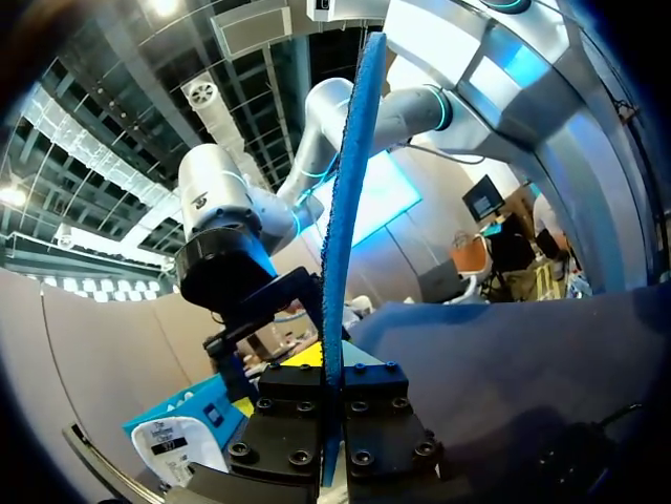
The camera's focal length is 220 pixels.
I need to know: is the surface at 265,391 over 4 centimetres from the camera?
yep

The surface at 464,122 and the surface at 436,252: which of them is farther from the lens?
The surface at 436,252.

What depth would a depth sensor at the camera report for the surface at 434,100?
The depth is 37.1 centimetres.

For the surface at 239,413 and the surface at 471,195, whose distance to the camera is larger?
Looks like the surface at 471,195.

Depth reading at the surface at 203,360?
Depth: 204.6 centimetres.

Now find how far the surface at 434,100 is from the surface at 471,195.
Just about 222.4 centimetres.

Straight-line distance, the surface at 239,413 to the surface at 464,122?
Straight line: 95.4 centimetres.

